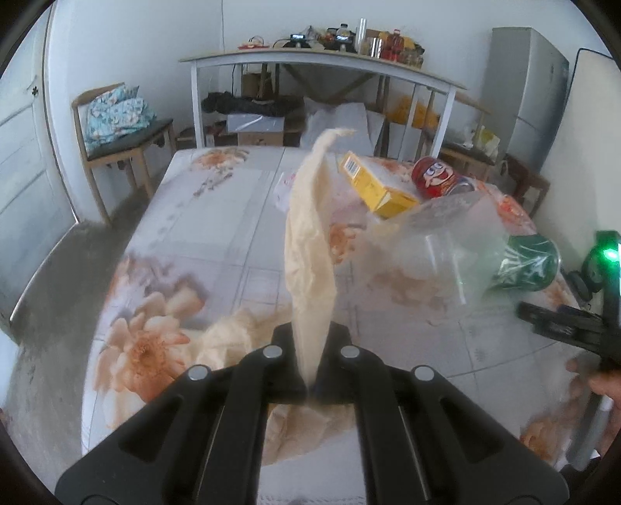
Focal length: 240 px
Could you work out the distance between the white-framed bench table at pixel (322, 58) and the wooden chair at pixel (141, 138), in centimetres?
80.6
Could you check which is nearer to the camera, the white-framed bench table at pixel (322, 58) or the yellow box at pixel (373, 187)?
yellow box
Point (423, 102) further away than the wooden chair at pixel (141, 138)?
yes
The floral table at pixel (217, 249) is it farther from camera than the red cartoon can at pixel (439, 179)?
no
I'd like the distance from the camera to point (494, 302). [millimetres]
201
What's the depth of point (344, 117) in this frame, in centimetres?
131.2
